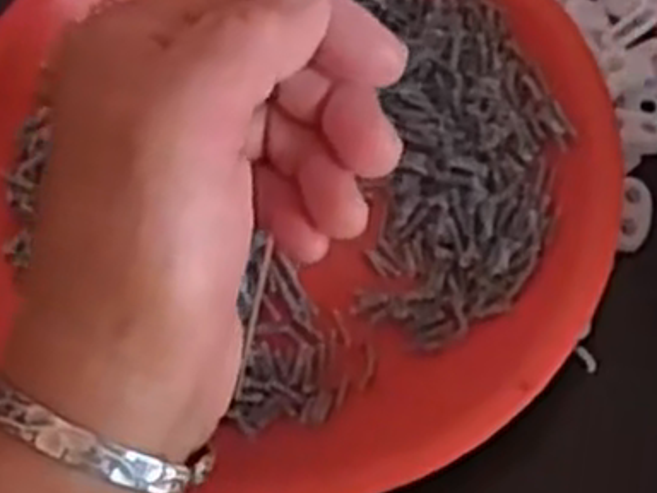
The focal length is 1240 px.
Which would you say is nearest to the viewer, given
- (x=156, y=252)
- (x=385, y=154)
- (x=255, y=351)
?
(x=156, y=252)

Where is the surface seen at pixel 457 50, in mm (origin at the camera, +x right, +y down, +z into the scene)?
(39, -60, 380)

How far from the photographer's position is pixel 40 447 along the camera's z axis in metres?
0.253

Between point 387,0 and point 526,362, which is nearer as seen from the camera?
point 526,362

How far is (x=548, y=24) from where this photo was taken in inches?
14.64

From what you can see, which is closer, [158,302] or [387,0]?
[158,302]

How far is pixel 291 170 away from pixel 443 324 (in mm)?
72

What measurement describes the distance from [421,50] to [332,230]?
0.317 feet

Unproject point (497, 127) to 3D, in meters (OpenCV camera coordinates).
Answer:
(0.050, -0.035, 0.370)

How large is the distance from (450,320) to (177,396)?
0.117 m

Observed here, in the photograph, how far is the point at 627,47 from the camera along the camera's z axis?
1.264 feet

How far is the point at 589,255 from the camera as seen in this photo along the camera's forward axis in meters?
0.343

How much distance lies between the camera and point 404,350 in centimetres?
35.5

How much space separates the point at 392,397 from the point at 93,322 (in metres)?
0.118

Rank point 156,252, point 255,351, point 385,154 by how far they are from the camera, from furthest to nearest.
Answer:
1. point 255,351
2. point 385,154
3. point 156,252

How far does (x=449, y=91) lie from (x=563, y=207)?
53mm

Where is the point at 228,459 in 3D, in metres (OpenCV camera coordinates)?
(-0.027, 0.056, 0.328)

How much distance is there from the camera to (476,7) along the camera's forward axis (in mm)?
381

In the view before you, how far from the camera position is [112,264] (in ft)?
0.814

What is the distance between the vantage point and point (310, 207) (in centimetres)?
31.1

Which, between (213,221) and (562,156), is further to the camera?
(562,156)

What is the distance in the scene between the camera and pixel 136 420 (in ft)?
0.844

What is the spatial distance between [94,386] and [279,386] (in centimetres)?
10.7
